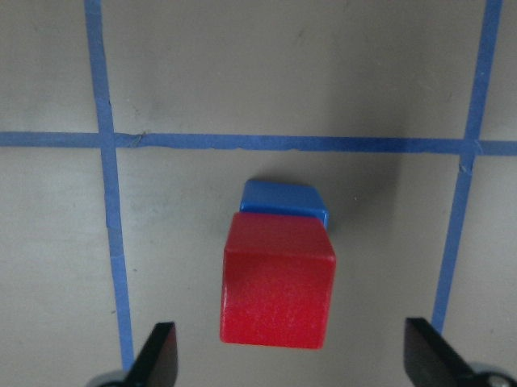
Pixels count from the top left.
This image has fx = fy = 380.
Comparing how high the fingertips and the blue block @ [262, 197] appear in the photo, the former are lower.
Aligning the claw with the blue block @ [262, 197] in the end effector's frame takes 10 millimeters left and 48 millimeters up.
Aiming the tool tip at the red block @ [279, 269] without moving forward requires 3 millimeters left and 23 millimeters up.
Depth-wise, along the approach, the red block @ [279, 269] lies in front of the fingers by 9 millimeters.
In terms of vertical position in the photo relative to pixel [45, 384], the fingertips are further up.
